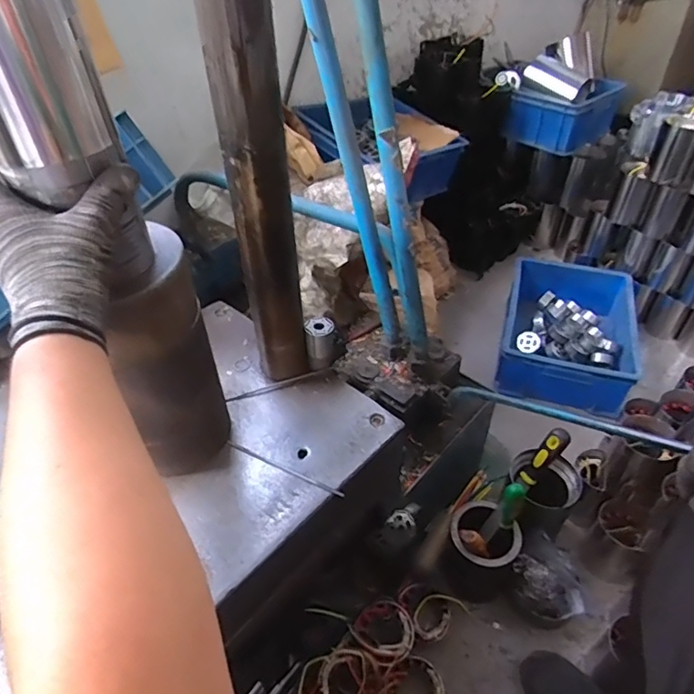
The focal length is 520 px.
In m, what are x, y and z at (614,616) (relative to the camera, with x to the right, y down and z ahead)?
(0.463, 0.466, 0.897)

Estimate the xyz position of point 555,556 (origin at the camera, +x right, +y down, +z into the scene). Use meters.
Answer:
(0.345, 0.347, 0.860)

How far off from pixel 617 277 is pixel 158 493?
1.412 metres

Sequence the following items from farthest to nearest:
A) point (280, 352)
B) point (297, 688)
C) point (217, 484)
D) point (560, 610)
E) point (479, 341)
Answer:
point (479, 341), point (560, 610), point (297, 688), point (280, 352), point (217, 484)

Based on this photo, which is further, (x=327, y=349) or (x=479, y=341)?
(x=479, y=341)

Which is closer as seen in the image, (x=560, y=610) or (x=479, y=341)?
(x=560, y=610)

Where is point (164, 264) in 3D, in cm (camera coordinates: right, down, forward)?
(-16.4, -7.4, 46.4)

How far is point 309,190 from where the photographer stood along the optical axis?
95.8cm

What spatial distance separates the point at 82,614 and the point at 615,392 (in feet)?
3.858

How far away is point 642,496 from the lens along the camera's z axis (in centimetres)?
94.7

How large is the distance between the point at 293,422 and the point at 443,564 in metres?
0.469

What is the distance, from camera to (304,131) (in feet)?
3.821

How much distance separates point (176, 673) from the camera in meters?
0.200

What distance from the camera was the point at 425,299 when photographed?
4.230ft

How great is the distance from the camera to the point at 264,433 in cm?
63.7

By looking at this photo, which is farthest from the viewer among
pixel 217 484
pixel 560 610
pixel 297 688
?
pixel 560 610

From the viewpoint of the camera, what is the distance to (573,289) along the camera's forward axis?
1.436 meters

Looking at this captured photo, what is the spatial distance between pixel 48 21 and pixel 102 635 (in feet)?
1.210

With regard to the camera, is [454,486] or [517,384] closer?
[454,486]

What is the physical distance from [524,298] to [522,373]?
0.256 m

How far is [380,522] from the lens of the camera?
2.469 feet

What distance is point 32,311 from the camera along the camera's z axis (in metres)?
0.333

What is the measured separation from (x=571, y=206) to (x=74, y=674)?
5.788 ft
